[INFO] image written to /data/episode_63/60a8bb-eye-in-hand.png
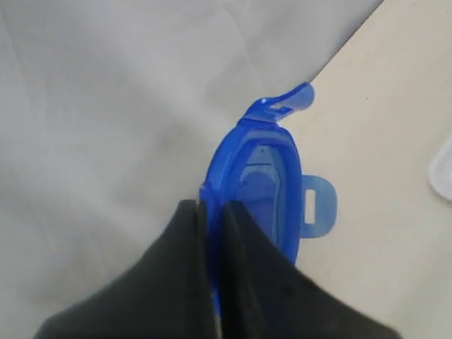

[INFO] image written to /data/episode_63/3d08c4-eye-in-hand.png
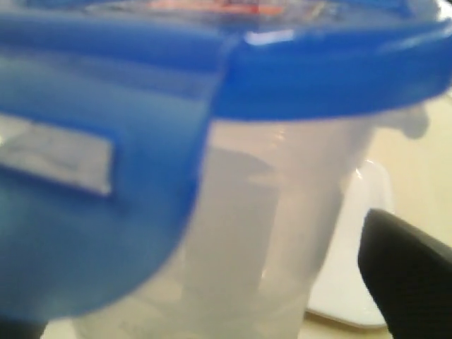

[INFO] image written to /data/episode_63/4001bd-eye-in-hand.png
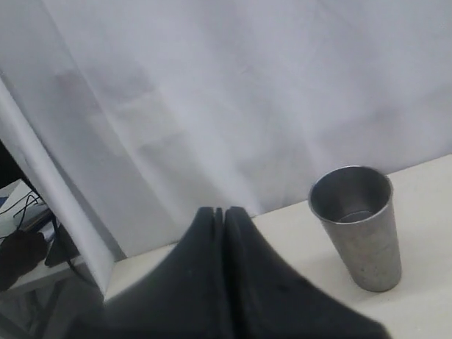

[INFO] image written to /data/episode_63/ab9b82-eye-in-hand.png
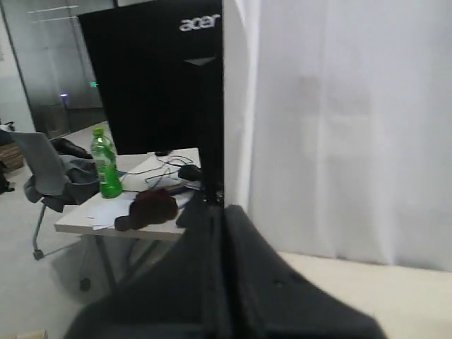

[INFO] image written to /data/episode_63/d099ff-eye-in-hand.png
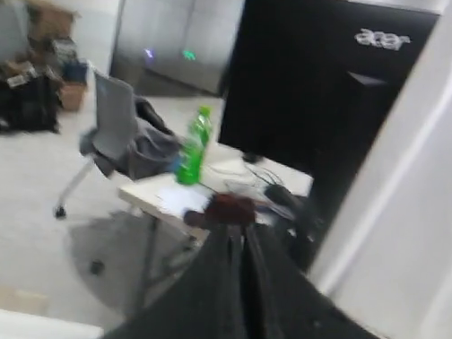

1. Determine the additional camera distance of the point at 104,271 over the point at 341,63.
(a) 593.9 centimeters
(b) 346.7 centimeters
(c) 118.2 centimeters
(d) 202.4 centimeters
c
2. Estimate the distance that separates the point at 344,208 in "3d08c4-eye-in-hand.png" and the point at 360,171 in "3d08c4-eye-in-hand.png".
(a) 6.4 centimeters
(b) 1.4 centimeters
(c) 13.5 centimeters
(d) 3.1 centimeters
a
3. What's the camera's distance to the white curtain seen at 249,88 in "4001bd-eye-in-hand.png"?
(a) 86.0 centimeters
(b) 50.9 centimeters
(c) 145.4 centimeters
b
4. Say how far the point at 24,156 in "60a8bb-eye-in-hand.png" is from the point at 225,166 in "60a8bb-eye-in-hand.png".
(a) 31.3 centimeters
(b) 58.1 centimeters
a
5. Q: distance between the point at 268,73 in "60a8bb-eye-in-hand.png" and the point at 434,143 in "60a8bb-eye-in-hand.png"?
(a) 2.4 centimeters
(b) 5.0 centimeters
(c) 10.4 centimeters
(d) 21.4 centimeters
d
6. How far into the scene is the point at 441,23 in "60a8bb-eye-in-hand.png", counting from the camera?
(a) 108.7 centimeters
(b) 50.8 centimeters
b
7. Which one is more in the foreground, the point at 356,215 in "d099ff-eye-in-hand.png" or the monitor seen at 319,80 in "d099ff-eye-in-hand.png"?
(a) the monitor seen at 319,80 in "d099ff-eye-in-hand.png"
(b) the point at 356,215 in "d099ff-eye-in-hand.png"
b
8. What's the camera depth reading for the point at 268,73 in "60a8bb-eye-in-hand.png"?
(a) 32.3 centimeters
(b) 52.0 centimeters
b
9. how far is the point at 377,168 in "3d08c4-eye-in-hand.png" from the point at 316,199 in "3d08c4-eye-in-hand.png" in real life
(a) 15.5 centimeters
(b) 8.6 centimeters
b
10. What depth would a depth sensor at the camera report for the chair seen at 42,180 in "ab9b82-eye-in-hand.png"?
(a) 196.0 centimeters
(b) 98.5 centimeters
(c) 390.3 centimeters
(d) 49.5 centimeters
a
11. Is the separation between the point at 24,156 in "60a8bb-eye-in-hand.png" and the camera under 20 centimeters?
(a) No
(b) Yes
a
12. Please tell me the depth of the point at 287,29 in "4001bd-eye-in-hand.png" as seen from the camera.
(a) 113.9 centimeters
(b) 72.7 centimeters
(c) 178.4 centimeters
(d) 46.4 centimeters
d
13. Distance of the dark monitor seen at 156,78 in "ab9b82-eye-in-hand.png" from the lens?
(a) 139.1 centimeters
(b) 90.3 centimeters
b
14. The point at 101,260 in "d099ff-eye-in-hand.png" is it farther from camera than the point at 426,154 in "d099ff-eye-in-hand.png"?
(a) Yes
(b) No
a
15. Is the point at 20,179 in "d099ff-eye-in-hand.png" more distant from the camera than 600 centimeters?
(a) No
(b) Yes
a
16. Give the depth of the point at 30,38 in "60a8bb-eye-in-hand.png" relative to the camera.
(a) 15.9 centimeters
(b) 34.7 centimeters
b
